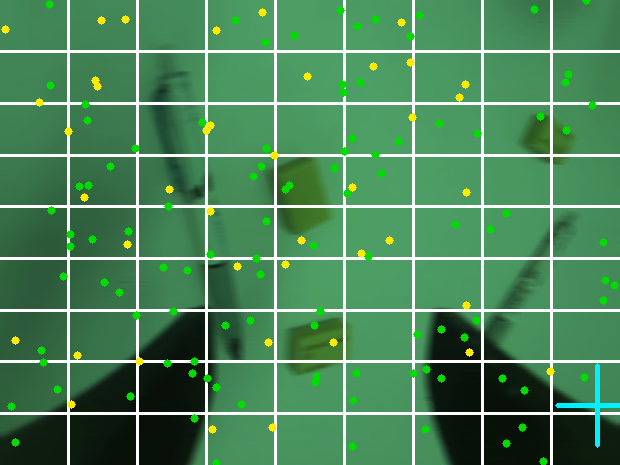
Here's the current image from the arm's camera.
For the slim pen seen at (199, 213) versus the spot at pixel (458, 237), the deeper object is the spot at pixel (458, 237).
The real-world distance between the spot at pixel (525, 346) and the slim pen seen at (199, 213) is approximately 28.0 cm.
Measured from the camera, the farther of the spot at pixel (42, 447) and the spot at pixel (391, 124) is the spot at pixel (391, 124).
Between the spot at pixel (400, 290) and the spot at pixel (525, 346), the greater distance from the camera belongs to the spot at pixel (525, 346).
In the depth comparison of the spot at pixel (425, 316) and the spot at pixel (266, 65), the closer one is the spot at pixel (266, 65).
